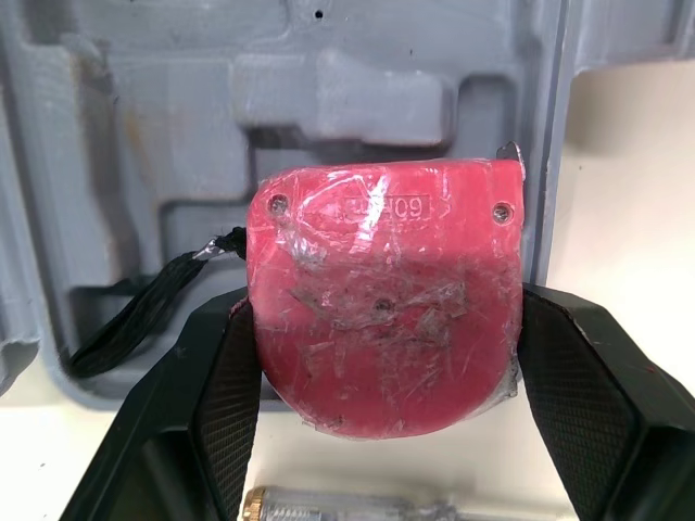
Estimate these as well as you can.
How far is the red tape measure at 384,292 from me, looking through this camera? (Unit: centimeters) Somewhere near 8.3 cm.
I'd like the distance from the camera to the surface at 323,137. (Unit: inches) 3.8 in, roughly.
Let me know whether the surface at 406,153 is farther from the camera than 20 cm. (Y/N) N.
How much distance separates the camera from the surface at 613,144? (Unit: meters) Close to 0.109 m.
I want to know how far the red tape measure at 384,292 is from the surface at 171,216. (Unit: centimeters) About 5.7 cm apart.
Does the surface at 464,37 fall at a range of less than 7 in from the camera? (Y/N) Y.
